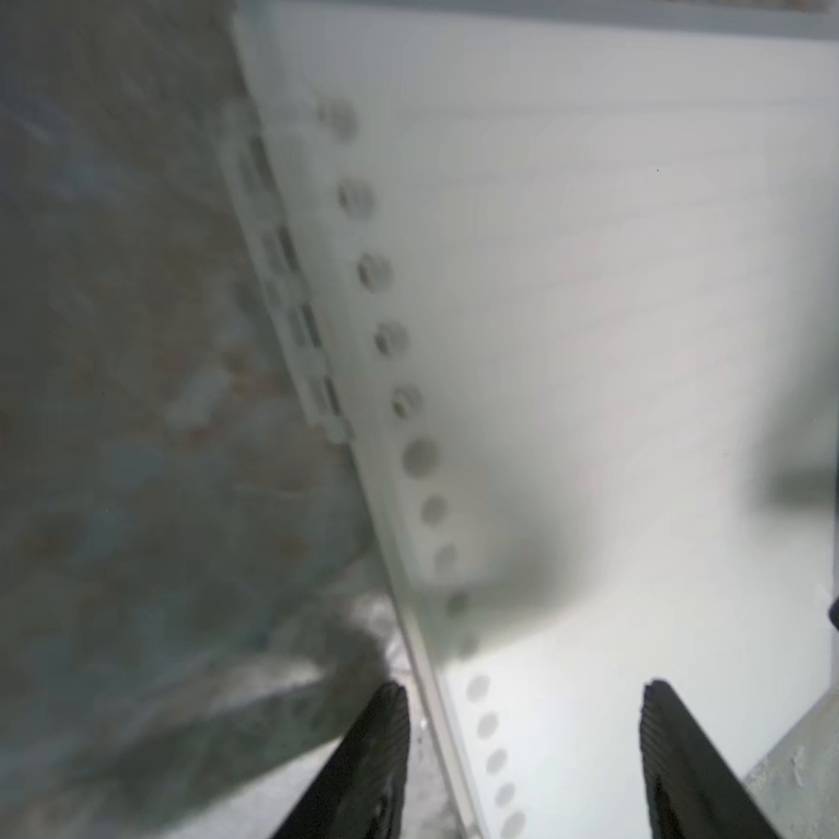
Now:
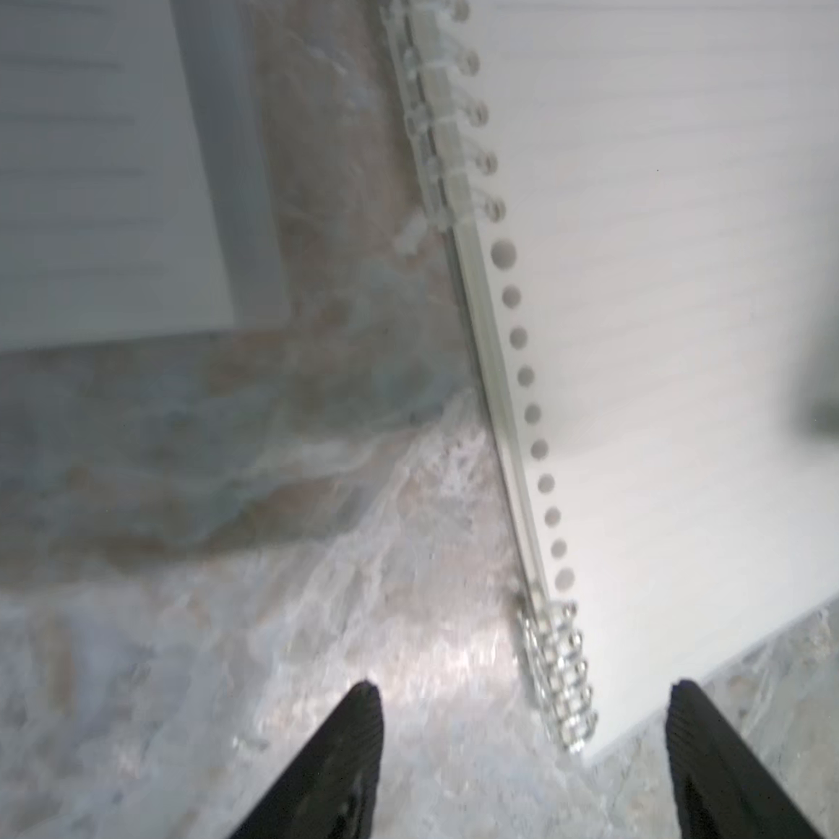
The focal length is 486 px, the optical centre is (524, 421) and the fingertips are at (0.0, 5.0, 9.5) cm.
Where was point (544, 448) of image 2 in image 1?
[474, 644]
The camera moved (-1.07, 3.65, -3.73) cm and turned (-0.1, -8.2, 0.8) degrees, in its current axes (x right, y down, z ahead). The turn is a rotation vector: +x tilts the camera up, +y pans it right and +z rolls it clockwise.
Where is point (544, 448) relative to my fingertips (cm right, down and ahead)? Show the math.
Same point in image 1: (474, 644)
Lens distortion: small
With the camera's turn undone = (474, 644) rotated by (0.1, 8.2, -0.8) degrees = (547, 642)
Parallax in y = 642 - 448 = 194 px
Pixels from centre = 642 - 421 = 221 px
Depth = (focal length * move down - pixels from centre * move ahead) / parallax = (486 * 3.65 - 221 * (-3.73)) / 194 = (1773.9 - (-824.33)) / 194 = 2598.23 / 194 = 13.4 cm
Right of the camera = (x - centre x) * depth / focal length = (544 - 524) * 13.4 / 486 = 0.6 cm
Down from the camera = (y - centre y) * depth / focal length = (448 - 421) * 13.4 / 486 = 0.7 cm
From the fingertips = (right, down, depth) - fingertips = (0.6, 0.7, 13.4) - (0.0, 5.0, 9.5) = (0.6, -4.3, 3.9) cm
If I closed now, would that point be between the fingertips? no
